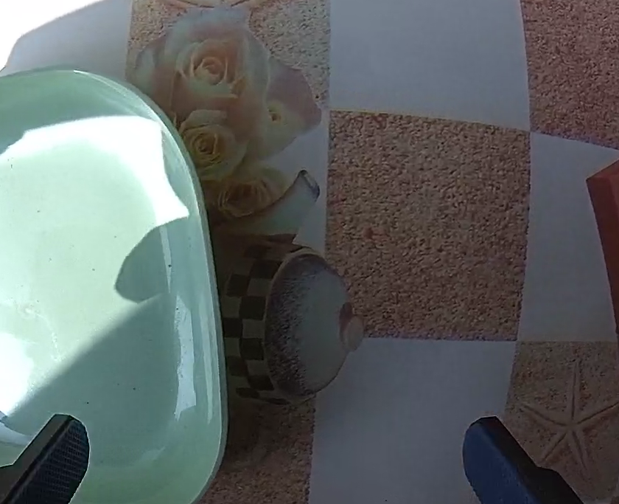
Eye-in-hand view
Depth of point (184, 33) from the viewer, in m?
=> 0.132
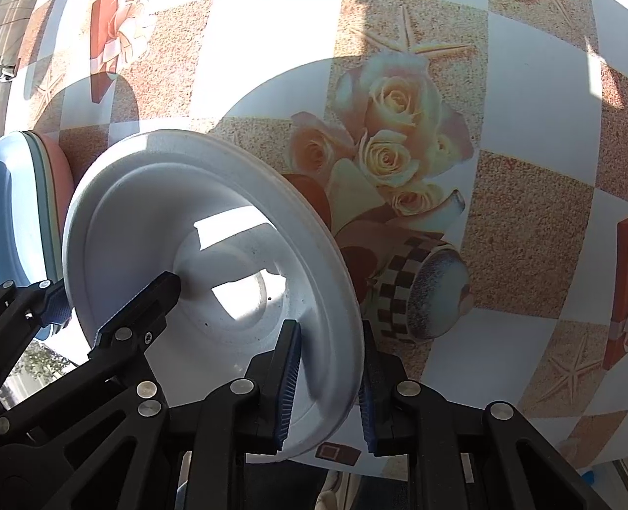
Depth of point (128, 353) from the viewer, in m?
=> 0.096
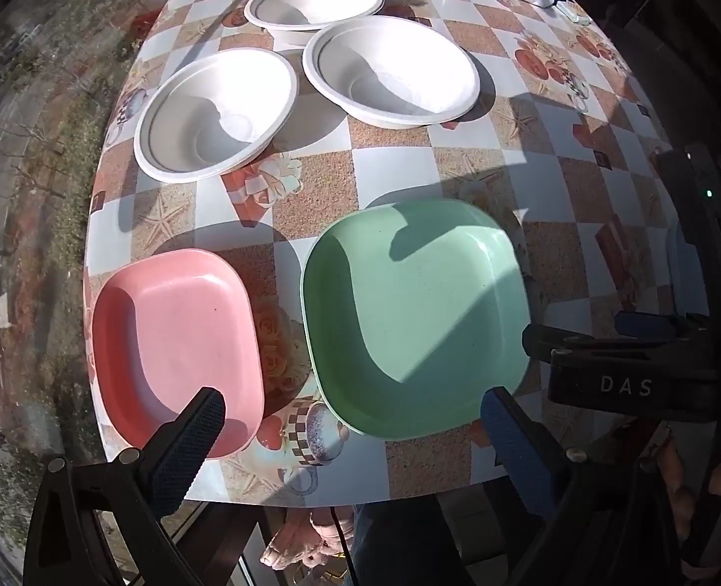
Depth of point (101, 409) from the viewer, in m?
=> 0.163
